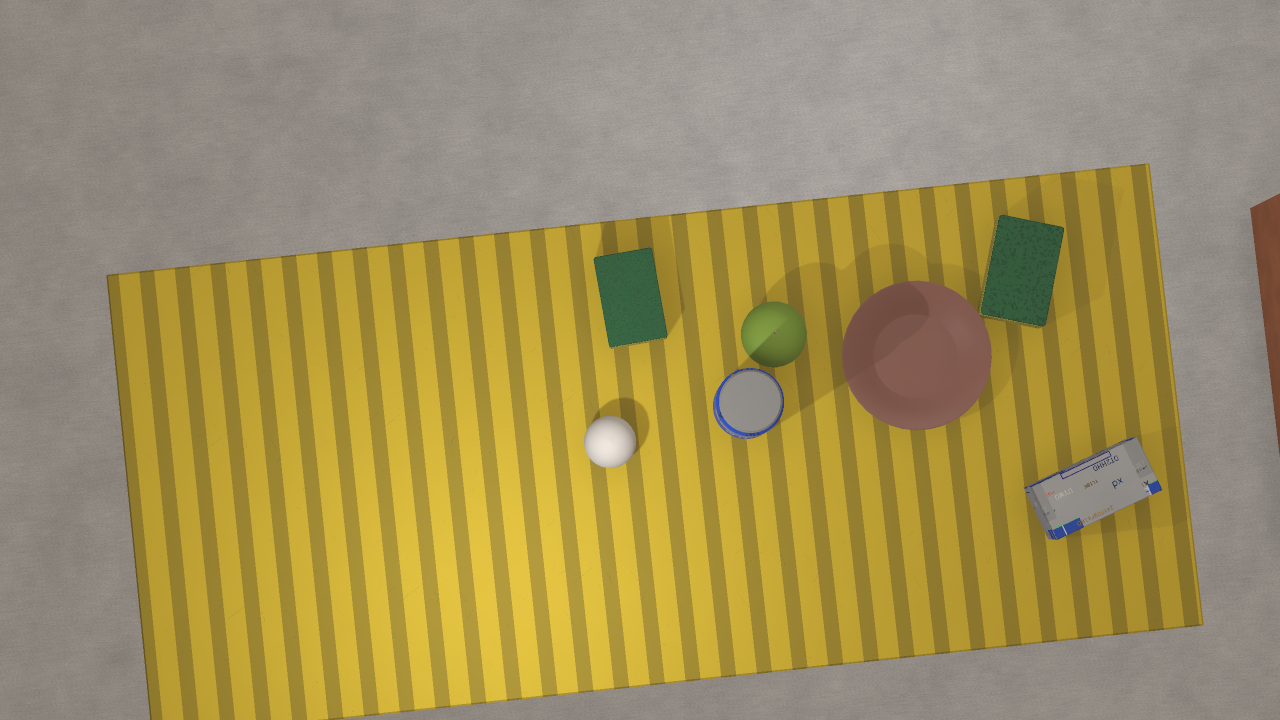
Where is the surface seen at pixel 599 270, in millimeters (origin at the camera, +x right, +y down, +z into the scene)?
(-44, -97, 3240)

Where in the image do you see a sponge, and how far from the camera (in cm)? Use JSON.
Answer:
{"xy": [1020, 271], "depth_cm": 323.9}

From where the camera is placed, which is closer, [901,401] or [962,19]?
[901,401]

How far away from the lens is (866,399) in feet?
10.67

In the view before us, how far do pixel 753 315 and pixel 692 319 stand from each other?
8.3 cm

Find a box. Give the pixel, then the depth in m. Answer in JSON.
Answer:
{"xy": [1093, 488], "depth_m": 3.195}

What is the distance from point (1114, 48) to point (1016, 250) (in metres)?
1.02

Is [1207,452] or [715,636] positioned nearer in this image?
[715,636]

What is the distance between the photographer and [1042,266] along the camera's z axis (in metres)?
3.24

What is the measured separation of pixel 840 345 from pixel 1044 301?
0.23 meters

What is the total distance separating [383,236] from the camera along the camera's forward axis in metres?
4.16

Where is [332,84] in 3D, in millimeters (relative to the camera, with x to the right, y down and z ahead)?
(-429, -384, 4172)

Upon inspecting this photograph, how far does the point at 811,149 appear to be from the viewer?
4.17 metres

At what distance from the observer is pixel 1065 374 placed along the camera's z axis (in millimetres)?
3273

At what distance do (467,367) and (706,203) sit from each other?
96.3 centimetres

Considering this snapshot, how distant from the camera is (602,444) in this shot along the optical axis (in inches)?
126.47

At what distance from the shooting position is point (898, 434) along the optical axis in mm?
3269

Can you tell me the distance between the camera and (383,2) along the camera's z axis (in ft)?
13.71

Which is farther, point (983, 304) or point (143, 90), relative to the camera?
point (143, 90)
